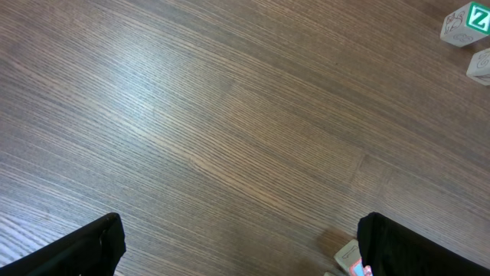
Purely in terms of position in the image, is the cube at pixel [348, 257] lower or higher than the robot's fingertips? In the image, the cube at pixel [348, 257] appears lower than the robot's fingertips.
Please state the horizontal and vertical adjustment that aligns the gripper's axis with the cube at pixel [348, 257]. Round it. Shift 10cm to the right and 14cm down.
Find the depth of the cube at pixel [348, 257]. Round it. The depth is 24cm.
